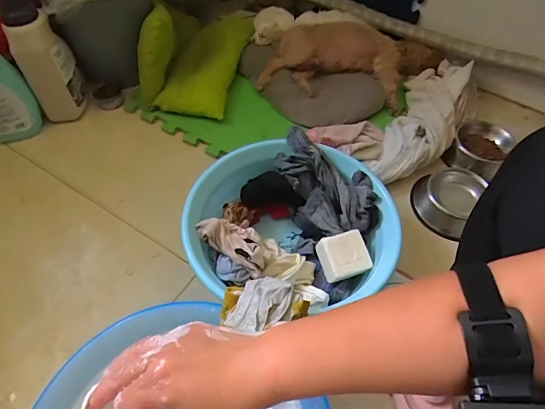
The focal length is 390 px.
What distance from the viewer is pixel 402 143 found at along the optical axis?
0.832 m

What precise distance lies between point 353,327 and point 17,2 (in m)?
0.892

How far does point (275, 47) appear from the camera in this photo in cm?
103.3

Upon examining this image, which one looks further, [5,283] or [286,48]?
[286,48]

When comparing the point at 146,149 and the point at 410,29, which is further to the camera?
the point at 410,29

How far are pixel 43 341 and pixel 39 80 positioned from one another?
1.762ft

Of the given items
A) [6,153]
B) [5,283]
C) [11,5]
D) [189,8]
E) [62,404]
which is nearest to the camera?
[62,404]

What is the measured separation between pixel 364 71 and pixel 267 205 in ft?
1.592

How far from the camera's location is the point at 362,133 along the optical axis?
0.902 meters

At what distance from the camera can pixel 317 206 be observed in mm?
701

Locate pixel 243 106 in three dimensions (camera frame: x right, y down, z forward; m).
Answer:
(-0.069, -0.233, 0.936)

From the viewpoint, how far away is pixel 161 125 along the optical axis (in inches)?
36.56

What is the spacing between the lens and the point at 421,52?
101.8 cm

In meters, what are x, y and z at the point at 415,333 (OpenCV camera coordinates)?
(0.095, 0.085, 0.261)

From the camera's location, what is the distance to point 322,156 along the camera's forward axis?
71.8 centimetres

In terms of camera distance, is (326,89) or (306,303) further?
(326,89)

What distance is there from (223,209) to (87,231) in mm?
276

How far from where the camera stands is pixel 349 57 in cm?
101.2

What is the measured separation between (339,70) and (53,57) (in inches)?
26.24

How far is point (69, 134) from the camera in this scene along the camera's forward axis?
0.904 m

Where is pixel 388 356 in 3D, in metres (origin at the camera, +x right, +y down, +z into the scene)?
(0.077, 0.101, 0.264)

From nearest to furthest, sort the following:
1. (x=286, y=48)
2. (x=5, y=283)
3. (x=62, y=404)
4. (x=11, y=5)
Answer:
(x=62, y=404) < (x=5, y=283) < (x=11, y=5) < (x=286, y=48)

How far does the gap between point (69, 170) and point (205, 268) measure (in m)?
0.456
